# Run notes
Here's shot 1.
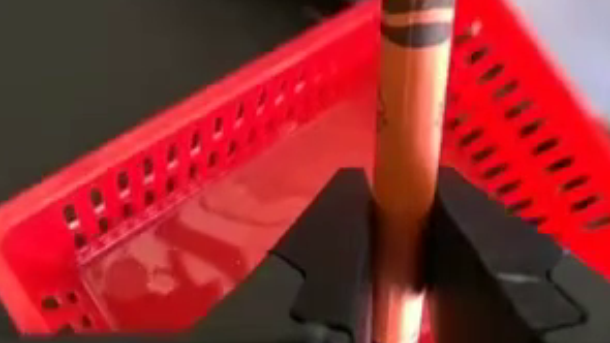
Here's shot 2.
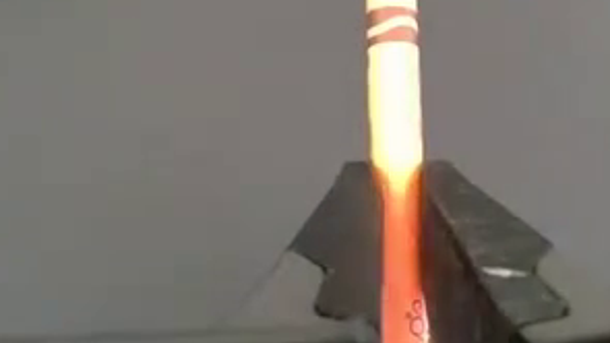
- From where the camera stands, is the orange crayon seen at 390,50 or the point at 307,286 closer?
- The closer one is the point at 307,286.
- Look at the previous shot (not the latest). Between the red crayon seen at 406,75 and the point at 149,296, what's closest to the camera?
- The red crayon seen at 406,75 is closest.
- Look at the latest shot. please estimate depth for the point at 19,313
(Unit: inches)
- About 9.5 inches from the camera.
